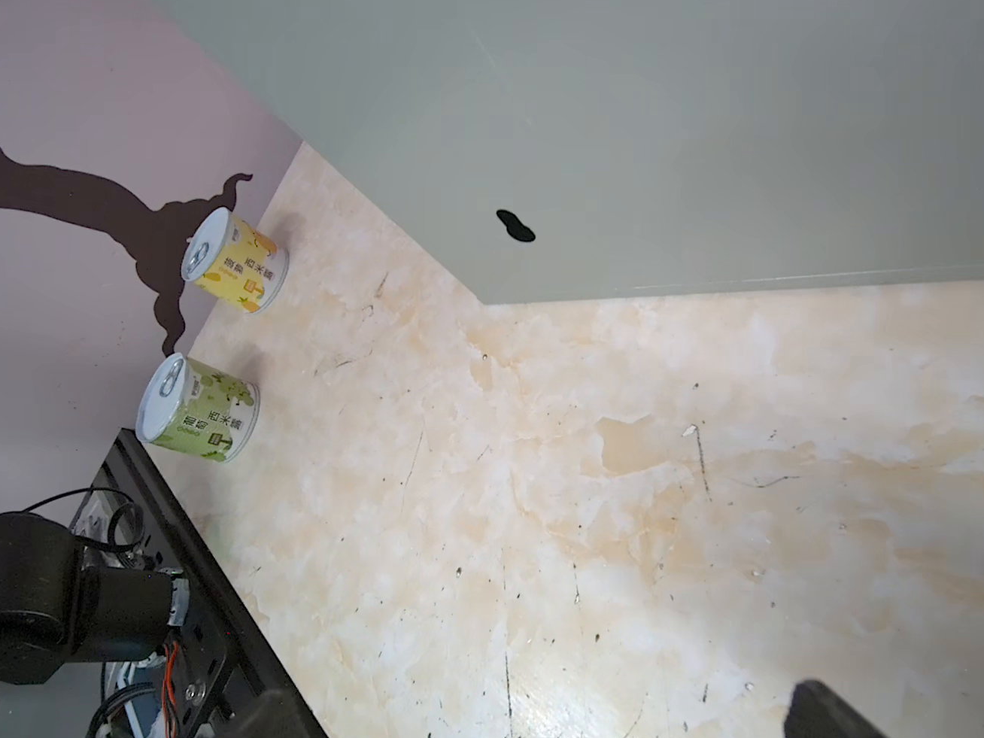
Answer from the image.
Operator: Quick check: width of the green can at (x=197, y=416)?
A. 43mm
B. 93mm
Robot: B. 93mm
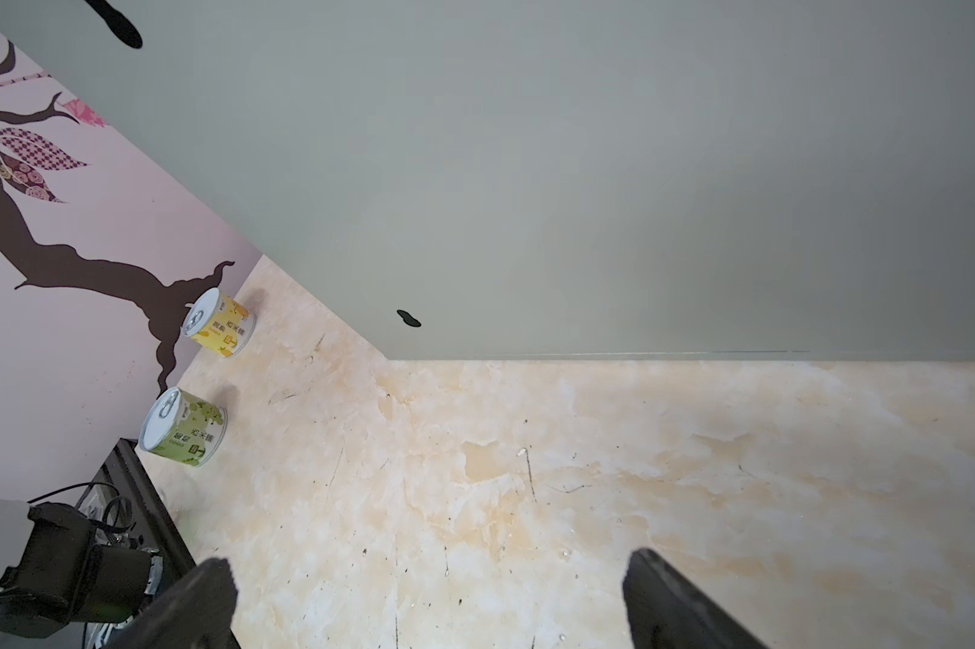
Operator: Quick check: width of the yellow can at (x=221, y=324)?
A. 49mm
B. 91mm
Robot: B. 91mm
